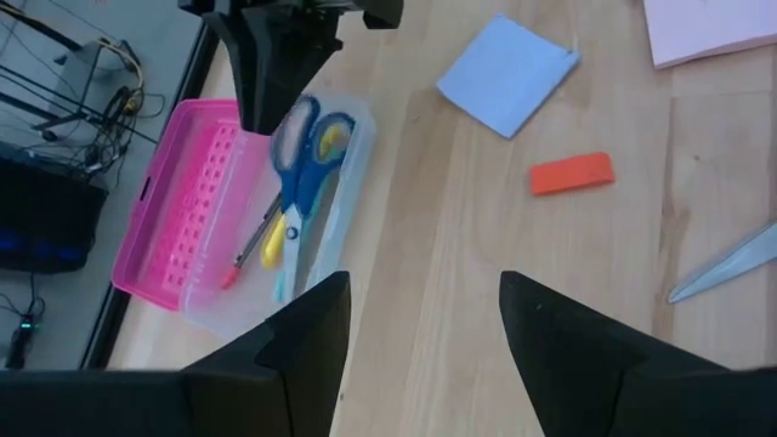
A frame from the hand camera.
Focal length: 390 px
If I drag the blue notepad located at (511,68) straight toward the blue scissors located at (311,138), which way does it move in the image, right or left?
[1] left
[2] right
1
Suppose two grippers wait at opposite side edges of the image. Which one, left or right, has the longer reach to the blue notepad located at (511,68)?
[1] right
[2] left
2
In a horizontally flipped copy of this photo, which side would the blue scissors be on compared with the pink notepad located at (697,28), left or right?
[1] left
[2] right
2
